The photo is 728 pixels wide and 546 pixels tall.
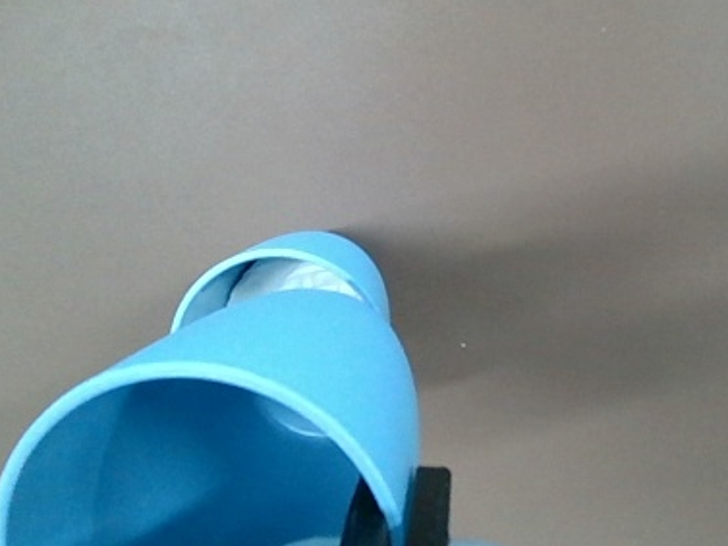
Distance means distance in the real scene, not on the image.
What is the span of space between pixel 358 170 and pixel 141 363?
0.763 feet

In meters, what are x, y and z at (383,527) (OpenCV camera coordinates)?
(0.004, 0.046, 0.137)

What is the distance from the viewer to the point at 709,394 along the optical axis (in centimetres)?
36.8

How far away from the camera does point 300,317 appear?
0.18 meters

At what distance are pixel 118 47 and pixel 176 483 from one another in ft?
0.78

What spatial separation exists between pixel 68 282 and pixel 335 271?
0.512 feet

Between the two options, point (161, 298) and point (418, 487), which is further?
point (161, 298)

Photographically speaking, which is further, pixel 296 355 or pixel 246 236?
pixel 246 236

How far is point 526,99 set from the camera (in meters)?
0.35

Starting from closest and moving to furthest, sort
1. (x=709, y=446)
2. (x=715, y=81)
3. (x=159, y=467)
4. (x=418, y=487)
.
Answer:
(x=418, y=487)
(x=159, y=467)
(x=715, y=81)
(x=709, y=446)

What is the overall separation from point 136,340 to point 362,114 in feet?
0.53

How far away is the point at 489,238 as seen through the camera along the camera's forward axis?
1.188ft

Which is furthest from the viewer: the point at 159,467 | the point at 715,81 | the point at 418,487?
the point at 715,81

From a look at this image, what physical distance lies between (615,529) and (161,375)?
325mm

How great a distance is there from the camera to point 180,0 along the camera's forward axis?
353 mm

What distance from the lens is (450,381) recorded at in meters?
0.38

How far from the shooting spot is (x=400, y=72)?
0.35 meters

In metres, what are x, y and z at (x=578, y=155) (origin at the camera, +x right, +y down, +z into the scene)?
(0.103, -0.057, 0.349)

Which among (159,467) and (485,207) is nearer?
(159,467)

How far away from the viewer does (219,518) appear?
204 mm

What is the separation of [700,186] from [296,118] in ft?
0.65

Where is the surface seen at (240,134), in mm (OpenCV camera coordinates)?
(-58, -67, 363)

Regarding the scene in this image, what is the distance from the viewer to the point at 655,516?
1.265ft
